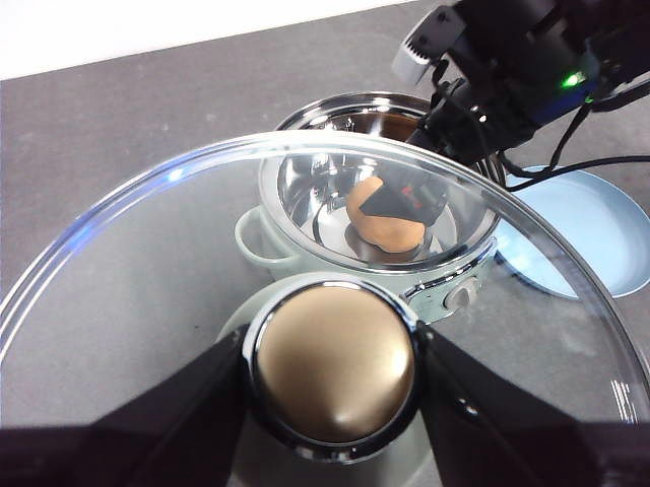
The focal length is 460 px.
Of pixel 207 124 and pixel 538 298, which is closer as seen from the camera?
pixel 538 298

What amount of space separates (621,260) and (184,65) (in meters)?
0.698

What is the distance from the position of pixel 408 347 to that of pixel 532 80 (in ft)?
0.827

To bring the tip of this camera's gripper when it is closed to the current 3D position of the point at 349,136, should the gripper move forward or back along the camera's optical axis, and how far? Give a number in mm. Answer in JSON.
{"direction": "forward", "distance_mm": 56}

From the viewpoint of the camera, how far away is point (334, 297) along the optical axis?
0.111m

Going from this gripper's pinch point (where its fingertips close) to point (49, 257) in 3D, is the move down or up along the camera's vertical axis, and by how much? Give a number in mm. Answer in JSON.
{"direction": "up", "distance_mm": 23}

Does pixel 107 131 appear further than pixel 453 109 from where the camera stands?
Yes

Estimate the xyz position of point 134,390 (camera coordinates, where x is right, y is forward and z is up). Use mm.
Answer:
(-191, 447, -141)

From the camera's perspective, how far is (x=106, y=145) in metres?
0.650

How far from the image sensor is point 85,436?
2.20 inches

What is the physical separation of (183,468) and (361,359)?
0.136 feet

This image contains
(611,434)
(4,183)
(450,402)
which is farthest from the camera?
(4,183)

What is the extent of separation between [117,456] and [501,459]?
0.193ft

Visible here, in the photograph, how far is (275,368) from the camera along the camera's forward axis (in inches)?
4.02

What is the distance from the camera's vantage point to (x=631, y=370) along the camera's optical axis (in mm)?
150

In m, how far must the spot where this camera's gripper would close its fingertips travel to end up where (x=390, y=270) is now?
0.260

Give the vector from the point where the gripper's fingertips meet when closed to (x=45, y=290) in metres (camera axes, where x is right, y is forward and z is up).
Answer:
(-0.093, 0.018, 0.012)

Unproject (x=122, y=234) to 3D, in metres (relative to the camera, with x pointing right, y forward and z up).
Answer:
(-0.252, 0.555, 0.011)

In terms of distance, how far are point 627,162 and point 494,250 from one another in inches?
13.96

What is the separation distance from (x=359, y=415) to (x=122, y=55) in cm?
83.4

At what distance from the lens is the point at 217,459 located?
0.323ft

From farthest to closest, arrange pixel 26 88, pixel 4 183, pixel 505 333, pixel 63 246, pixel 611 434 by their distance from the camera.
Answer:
pixel 26 88, pixel 4 183, pixel 505 333, pixel 63 246, pixel 611 434

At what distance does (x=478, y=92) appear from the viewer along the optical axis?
323 mm

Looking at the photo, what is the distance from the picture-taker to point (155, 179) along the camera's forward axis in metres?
0.165

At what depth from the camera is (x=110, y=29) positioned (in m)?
0.727

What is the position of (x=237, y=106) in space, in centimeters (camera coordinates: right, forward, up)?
(-14.5, 70.5, 21.1)

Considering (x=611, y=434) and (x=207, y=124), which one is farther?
(x=207, y=124)
